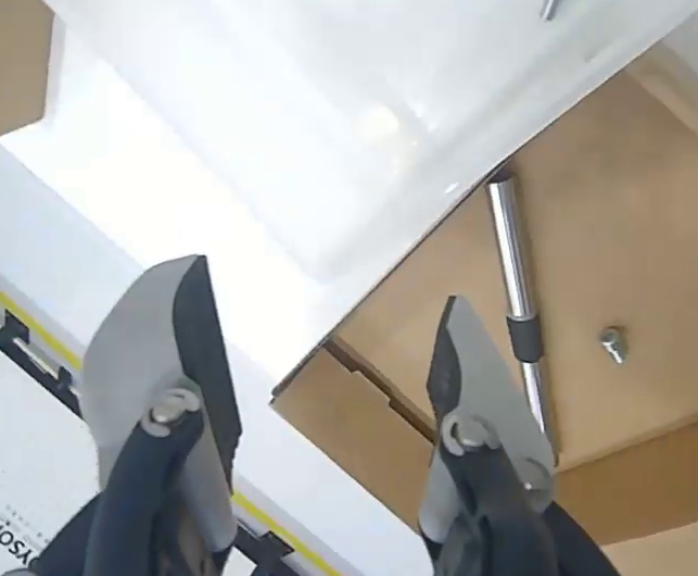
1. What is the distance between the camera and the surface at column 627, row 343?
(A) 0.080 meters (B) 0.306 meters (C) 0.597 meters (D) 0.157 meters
(B)
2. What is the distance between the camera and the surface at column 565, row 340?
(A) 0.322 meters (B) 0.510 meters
(A)
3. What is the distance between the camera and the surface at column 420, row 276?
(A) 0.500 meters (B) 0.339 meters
(B)
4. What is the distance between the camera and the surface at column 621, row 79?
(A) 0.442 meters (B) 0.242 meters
(B)
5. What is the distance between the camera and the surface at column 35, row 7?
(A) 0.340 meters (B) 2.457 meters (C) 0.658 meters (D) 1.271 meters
(A)
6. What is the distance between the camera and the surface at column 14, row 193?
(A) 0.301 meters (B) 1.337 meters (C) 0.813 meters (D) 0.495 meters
(B)
